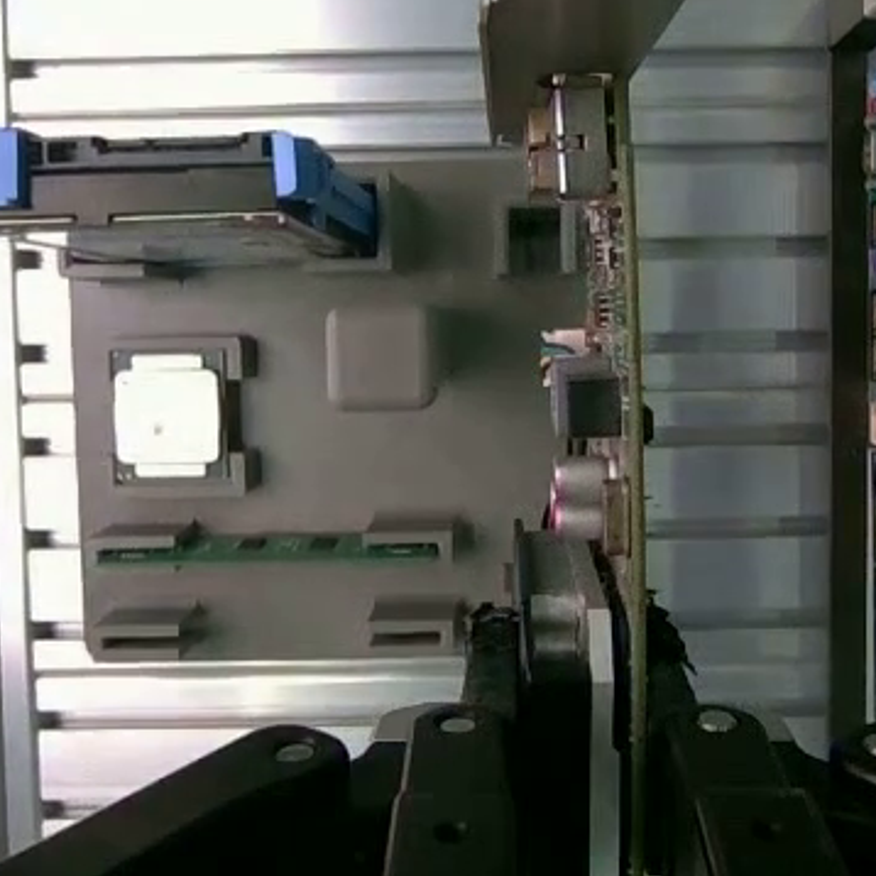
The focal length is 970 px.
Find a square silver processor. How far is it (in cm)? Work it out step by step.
Pixel: (170, 434)
Edge pixels: (165, 356), (170, 476)
Size in the image = sqrt((170 - 165)^2 + (476 - 356)^2) = 120 px
Physical size: about 4.9 cm
Distance from the camera = focal length * physical size / size in the image = 970 * 4.9 / 120 = 39.6 cm
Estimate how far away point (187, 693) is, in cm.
41.5
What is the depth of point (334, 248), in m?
0.341
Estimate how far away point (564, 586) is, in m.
0.132
